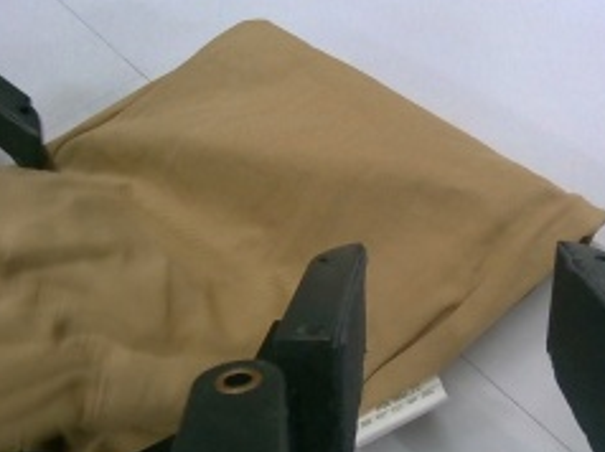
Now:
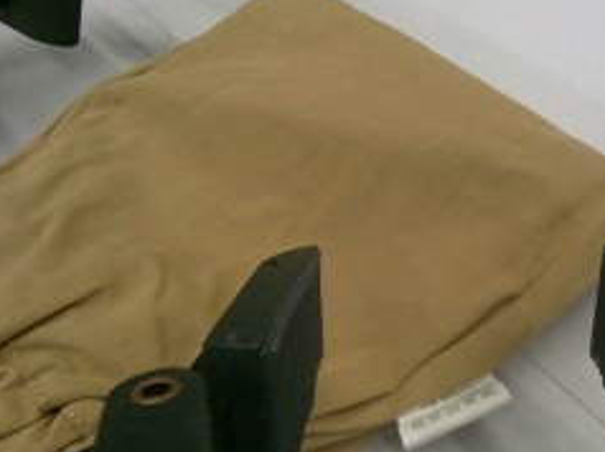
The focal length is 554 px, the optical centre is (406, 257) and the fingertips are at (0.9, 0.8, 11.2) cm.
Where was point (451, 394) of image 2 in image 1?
[401, 396]
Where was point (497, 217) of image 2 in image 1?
[440, 234]
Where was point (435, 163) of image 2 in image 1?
[385, 187]
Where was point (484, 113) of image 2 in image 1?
[425, 138]
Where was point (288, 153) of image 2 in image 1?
[256, 186]
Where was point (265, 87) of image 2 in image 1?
[225, 119]
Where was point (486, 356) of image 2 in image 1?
[432, 360]
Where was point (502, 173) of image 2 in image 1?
[443, 194]
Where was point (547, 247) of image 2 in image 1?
[485, 259]
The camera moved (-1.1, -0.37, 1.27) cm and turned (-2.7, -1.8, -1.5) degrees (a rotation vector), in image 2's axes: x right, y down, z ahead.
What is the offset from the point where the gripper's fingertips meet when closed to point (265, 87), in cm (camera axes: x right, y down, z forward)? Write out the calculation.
Match in image 1: (225, 119)
Lens distortion: small
Corrected for the turn = (225, 119) rotated by (2.7, 1.8, 1.5) degrees = (246, 88)
Disparity in x = 246 − 265 = -19 px
Pixels from centre = 246 − 406 = -160 px
Depth = (focal length × move right − pixels from centre × move ahead) / disparity = (554 × (-1.1) − (-160) × 1.27) / (-19) = (-609.4 − (-203.2)) / (-19) = -406.2 / (-19) = 21.4 cm
Right of the camera = (x − centre x) × depth / focal length = (265 − 406) × 21.4 / 554 = -5.4 cm
Down from the camera = (y − centre y) × depth / focal length = (87 − 257) × 21.4 / 554 = -6.6 cm
From the fingertips = (right, down, depth) − fingertips = (-5.4, -6.6, 21.4) − (0.9, 0.8, 11.2) = (-6.3, -7.4, 10.2) cm
Between the fingers? no
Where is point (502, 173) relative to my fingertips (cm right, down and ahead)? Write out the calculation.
Match in image 1: (443, 194)
Lens distortion: small
Corrected for the turn = (443, 194) rotated by (2.7, 1.8, 1.5) degrees = (463, 168)
Disparity in x = 463 − 502 = -39 px
Pixels from centre = 463 − 406 = 57 px
Depth = (focal length × move right − pixels from centre × move ahead) / disparity = (554 × (-1.1) − 57 × 1.27) / (-39) = (-609.4 − 72.39) / (-39) = -681.79 / (-39) = 17.5 cm
Right of the camera = (x − centre x) × depth / focal length = (502 − 406) × 17.5 / 554 = 3.0 cm
Down from the camera = (y − centre y) × depth / focal length = (173 − 257) × 17.5 / 554 = -2.7 cm
From the fingertips = (right, down, depth) − fingertips = (3.0, -2.7, 17.5) − (0.9, 0.8, 11.2) = (2.1, -3.5, 6.3) cm
Between the fingers? no
